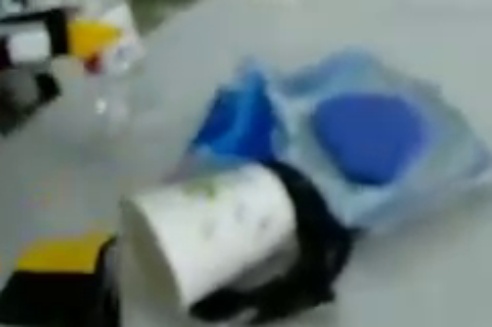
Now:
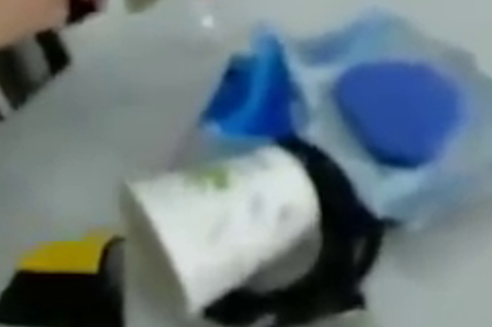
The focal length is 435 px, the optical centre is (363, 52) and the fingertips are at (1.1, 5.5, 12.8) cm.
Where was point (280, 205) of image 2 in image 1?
[261, 216]
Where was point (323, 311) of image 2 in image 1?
[299, 306]
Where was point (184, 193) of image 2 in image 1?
[179, 201]
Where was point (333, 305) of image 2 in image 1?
[308, 301]
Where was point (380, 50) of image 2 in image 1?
[353, 84]
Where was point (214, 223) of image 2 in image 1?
[204, 228]
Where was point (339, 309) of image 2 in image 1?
[313, 304]
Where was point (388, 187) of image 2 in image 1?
[357, 201]
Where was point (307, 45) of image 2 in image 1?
[287, 80]
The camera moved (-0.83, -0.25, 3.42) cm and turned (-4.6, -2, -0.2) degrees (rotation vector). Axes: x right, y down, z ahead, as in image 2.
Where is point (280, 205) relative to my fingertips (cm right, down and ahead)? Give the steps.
Same point in image 1: (261, 216)
Lens distortion: too large to triangulate
Depth by eye ≈ 18.8 cm
Right of the camera ≈ -3.8 cm
Down from the camera ≈ 7.0 cm
Offset = (right, down, depth) - fingertips = (-3.8, 7.0, 18.8) - (1.1, 5.5, 12.8) = (-4.9, 1.5, 6.0) cm
Would the fingertips close on that exact spot? no
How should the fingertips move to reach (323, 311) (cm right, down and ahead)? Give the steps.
Same point in image 1: (299, 306)
Lens distortion: large, but it has little effect on this depth
Corrected for the turn = (299, 306) rotated by (4.6, 2, 0.2) degrees = (316, 260)
Parallax in y = 260 - 311 = -51 px
Pixels from centre = 260 - 52 = 208 px
Depth = (focal length × move down - pixels from centre × move ahead) / parallax = (435 × (-0.25) - 208 × 3.42) / (-51) = (-108.75 - 711.36) / (-51) = -820.11 / (-51) = 16.1 cm
Right of the camera ≈ -1.7 cm
Down from the camera ≈ 11.0 cm
Offset = (right, down, depth) - fingertips = (-1.7, 11.0, 16.1) - (1.1, 5.5, 12.8) = (-2.8, 5.5, 3.3) cm
Would the fingertips close on that exact spot? no
